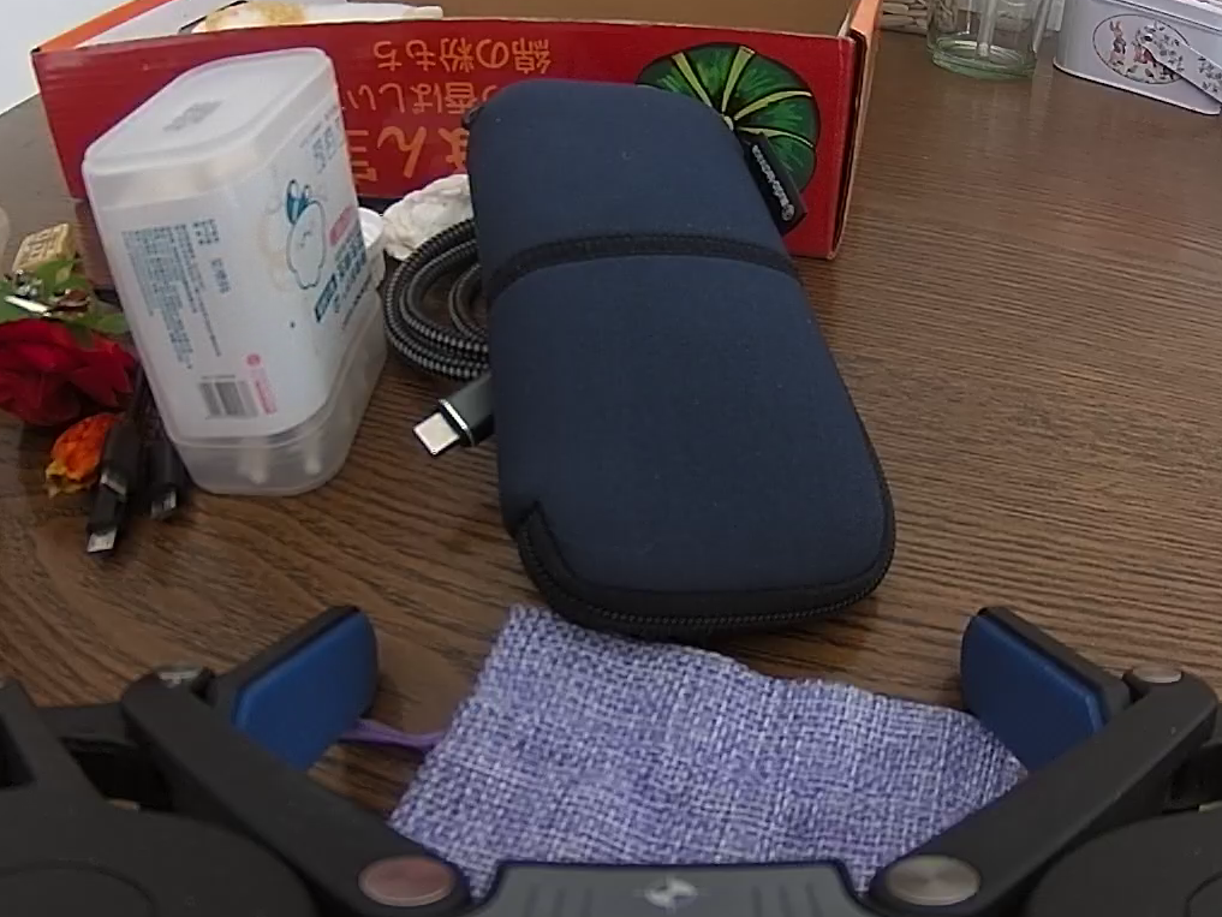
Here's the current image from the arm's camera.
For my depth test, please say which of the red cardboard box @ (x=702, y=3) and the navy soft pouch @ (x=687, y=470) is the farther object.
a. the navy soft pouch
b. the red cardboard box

b

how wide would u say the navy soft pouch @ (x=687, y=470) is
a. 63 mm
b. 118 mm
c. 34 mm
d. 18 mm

a

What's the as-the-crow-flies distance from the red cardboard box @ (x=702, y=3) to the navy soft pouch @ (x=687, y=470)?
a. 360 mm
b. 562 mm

a

